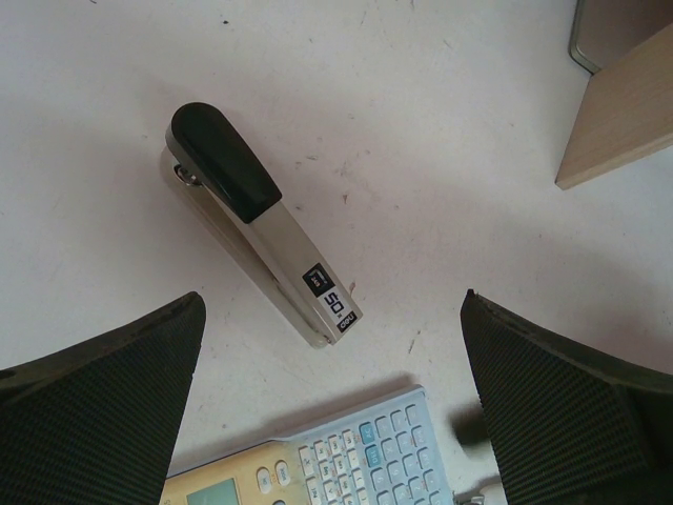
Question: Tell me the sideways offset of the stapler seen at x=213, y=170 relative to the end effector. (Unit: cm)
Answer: left by 5.8 cm

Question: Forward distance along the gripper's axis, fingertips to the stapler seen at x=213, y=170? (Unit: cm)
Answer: 7.7 cm

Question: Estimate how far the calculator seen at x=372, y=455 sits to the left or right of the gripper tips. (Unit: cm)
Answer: right by 2.2 cm

